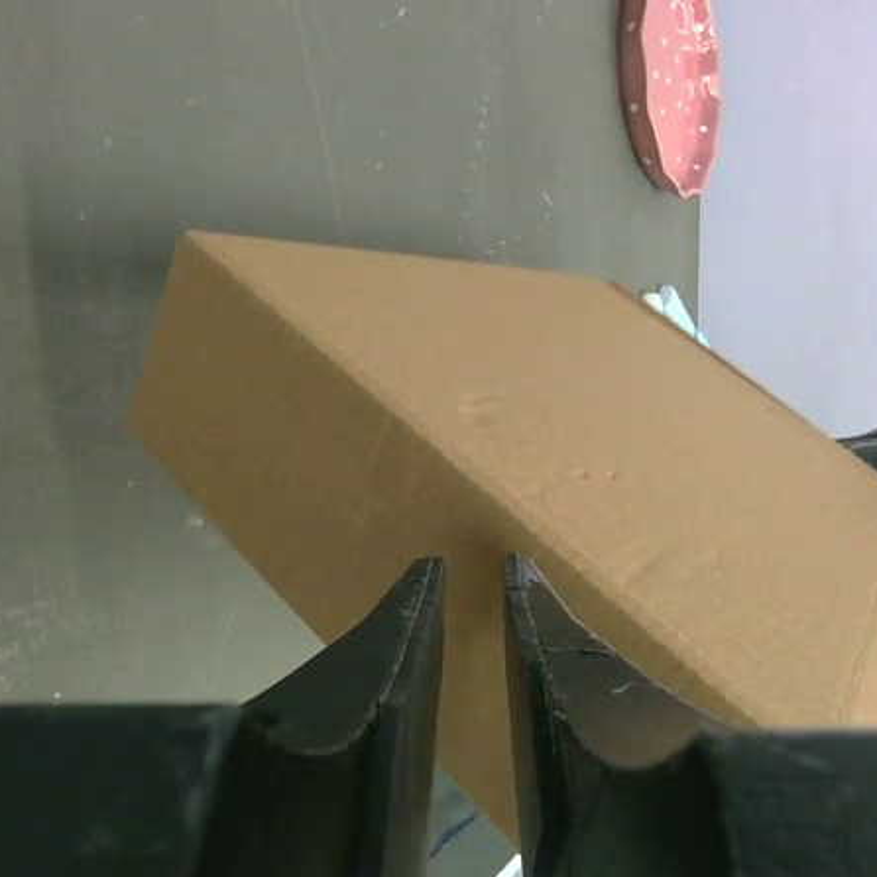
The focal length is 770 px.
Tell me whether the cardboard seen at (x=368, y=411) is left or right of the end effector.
Left
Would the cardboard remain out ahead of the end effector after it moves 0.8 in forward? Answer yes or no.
Yes
